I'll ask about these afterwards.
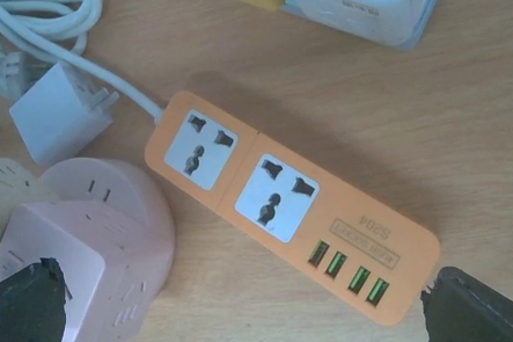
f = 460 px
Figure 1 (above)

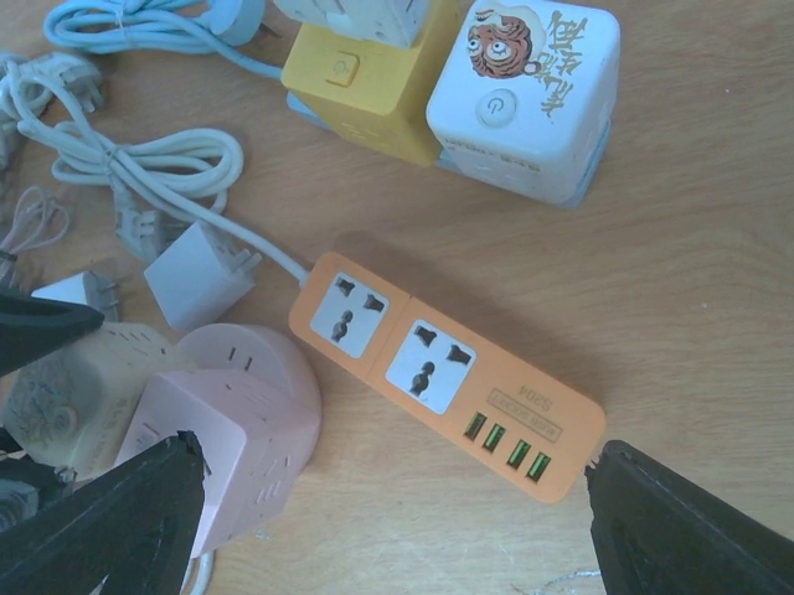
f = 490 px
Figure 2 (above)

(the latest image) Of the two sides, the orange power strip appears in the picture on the right.
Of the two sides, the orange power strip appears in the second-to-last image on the right.
